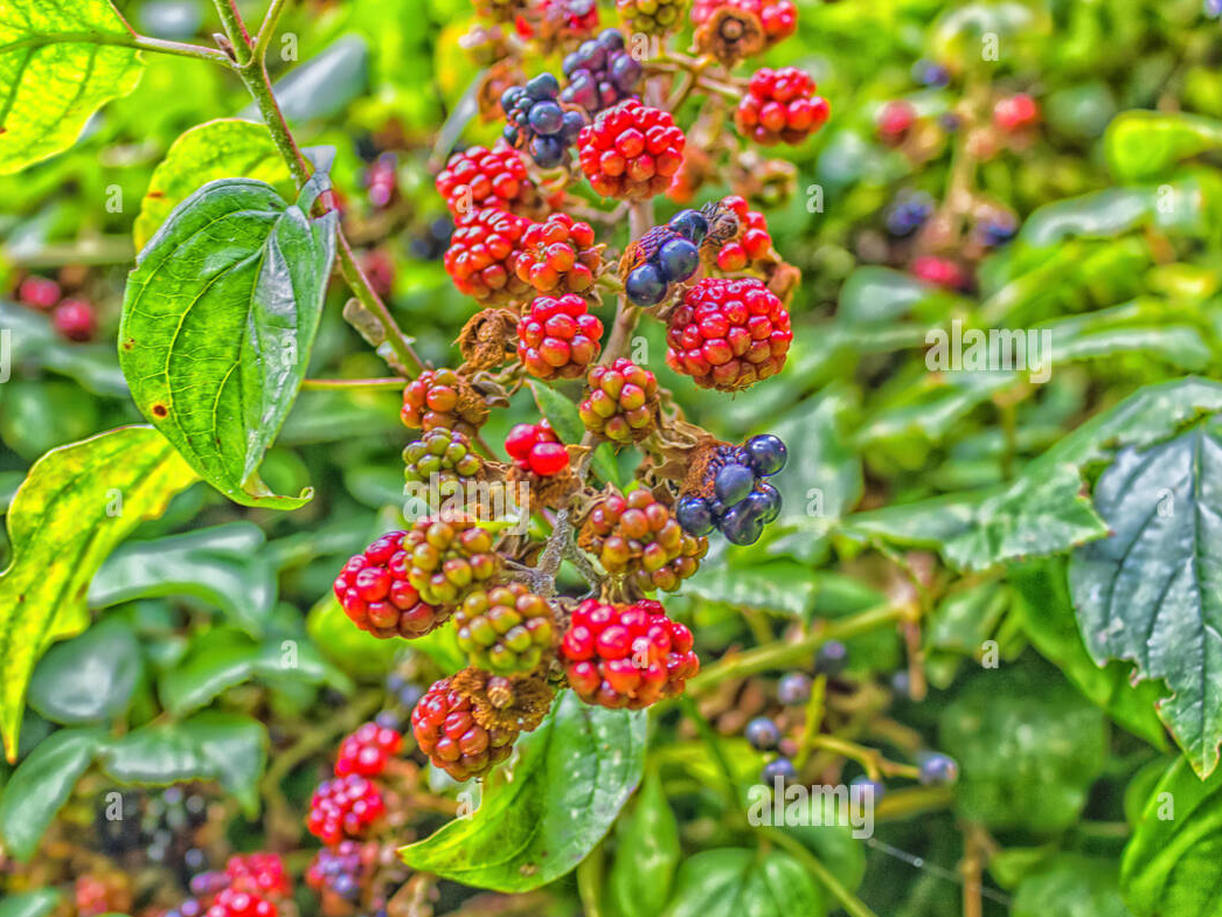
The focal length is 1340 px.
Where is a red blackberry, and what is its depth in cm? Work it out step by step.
Pixel: (626, 653)
Edges: (561, 647), (698, 662)
Apparent size = √((698 - 561)² + (662 - 647)²) = 138 px
Actual size ≈ 1.5 cm
Distance = focal length · actual size / apparent size = 1340 · 1.5 / 138 = 14.6 cm
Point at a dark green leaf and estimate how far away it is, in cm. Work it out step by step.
Pixel: (224, 328)
Edges: (209, 480), (243, 180)
Apparent size = √((243 - 209)² + (480 - 180)²) = 302 px
Actual size ≈ 3.5 cm
Distance = focal length · actual size / apparent size = 1340 · 3.5 / 302 = 15.5 cm
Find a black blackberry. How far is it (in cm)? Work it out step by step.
Pixel: (541, 122)
Edges: (522, 85), (562, 161)
Apparent size = √((562 - 522)² + (161 - 85)²) = 86 px
Actual size ≈ 1.1 cm
Distance = focal length · actual size / apparent size = 1340 · 1.1 / 86 = 17.1 cm
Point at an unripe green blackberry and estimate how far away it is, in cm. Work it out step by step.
Pixel: (641, 541)
Edges: (588, 514), (698, 569)
Apparent size = √((698 - 588)² + (569 - 514)²) = 123 px
Actual size ≈ 1.3 cm
Distance = focal length · actual size / apparent size = 1340 · 1.3 / 123 = 14.2 cm
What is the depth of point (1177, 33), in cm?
26.8
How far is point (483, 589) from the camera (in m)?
0.146
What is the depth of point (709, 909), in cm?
21.1
